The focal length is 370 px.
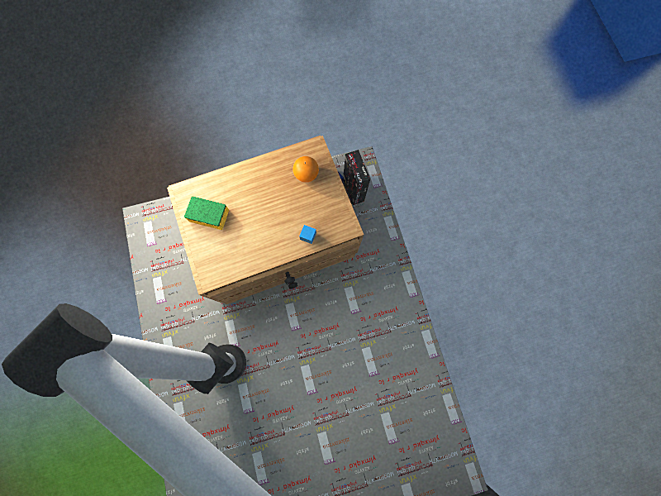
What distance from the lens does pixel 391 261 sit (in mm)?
1108

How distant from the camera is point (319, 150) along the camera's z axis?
0.976 meters

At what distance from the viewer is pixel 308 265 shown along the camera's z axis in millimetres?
972

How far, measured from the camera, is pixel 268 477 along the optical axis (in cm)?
96.6

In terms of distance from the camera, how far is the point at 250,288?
0.969 meters

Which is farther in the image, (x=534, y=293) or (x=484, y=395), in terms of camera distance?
(x=534, y=293)

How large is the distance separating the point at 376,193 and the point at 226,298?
1.800ft

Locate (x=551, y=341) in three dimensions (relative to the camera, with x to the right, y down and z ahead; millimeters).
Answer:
(1076, 456, 1799)

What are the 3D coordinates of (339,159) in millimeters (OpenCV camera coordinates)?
(28, -282, 1187)

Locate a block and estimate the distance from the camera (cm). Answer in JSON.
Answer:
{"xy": [307, 234], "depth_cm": 88.8}

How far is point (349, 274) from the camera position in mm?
1098

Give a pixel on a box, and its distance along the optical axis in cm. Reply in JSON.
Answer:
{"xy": [355, 177], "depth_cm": 99.1}

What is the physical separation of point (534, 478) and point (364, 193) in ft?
5.076

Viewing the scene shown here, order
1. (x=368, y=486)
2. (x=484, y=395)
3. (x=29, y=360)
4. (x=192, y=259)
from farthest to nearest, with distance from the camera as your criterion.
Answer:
(x=484, y=395) > (x=368, y=486) > (x=192, y=259) > (x=29, y=360)

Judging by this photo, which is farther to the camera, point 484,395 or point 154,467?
point 484,395

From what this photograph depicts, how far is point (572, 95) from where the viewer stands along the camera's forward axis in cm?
213.5

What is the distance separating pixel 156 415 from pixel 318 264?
60.8 centimetres

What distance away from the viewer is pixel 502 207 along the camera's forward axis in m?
1.964

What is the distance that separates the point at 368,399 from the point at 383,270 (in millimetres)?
363

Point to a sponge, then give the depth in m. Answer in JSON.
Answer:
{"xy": [206, 212], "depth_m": 0.891}
